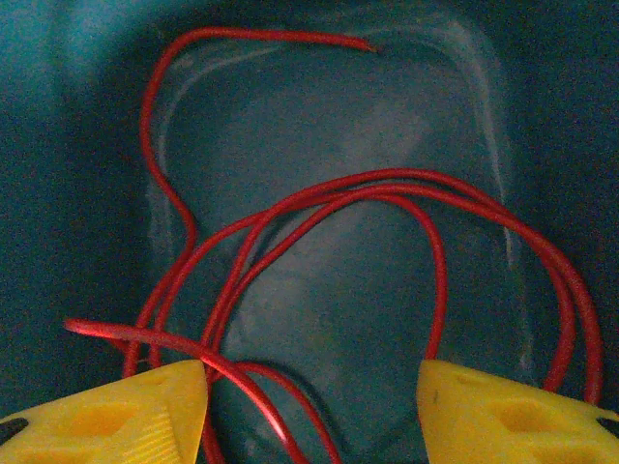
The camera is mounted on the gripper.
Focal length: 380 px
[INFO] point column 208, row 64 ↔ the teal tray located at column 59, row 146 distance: 6.1 centimeters
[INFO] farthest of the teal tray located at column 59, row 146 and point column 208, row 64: point column 208, row 64
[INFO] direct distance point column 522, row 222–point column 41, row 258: 14.5 centimeters
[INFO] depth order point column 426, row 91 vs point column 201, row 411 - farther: point column 426, row 91
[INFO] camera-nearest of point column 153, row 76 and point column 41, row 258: point column 41, row 258
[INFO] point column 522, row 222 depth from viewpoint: 11.0 centimeters
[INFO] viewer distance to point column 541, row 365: 11.8 centimeters
